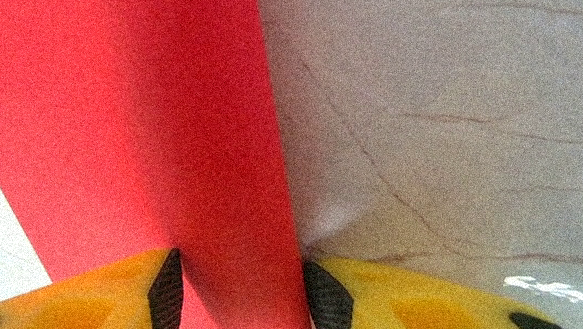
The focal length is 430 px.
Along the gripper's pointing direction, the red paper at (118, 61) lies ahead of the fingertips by 6 mm.
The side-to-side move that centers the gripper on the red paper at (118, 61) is 24 mm to the left.
